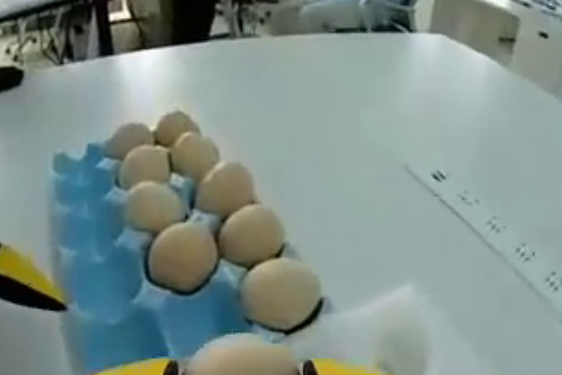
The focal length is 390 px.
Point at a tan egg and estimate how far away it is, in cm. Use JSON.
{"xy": [280, 287], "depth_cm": 20.5}
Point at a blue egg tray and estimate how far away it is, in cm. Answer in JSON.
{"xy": [120, 322], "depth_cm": 20.8}
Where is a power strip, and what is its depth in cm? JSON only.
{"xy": [540, 269], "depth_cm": 27.3}
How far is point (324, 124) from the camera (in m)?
0.46
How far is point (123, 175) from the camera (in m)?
0.29
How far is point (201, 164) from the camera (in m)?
0.31
